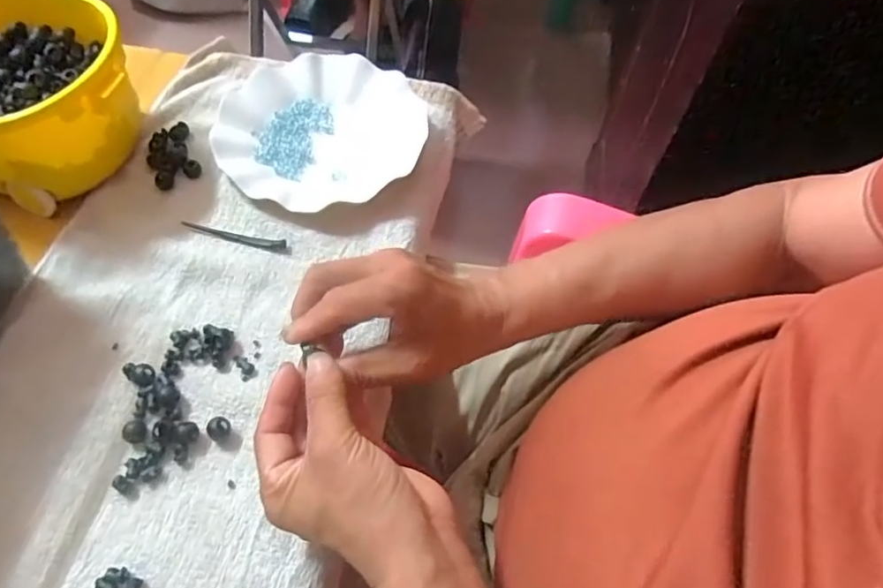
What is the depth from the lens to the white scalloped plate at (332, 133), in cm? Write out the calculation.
Edge pixels: (210, 133), (428, 133)
Real size parallel to the image plane ≈ 19.7 cm
Size in pixels = 428 - 210 = 218 px
Focal length ≈ 580 px
Distance from the camera = focal length × real size / size in pixels = 580 × 19.7 / 218 = 52.4 cm
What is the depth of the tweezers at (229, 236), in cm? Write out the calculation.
Edge pixels: (185, 228), (289, 246)
Real size parallel to the image plane ≈ 8.5 cm
Size in pixels = √((289 - 185)² + (246 - 228)²) = 106 px
Distance from the camera = focal length × real size / size in pixels = 580 × 8.5 / 106 = 46.5 cm
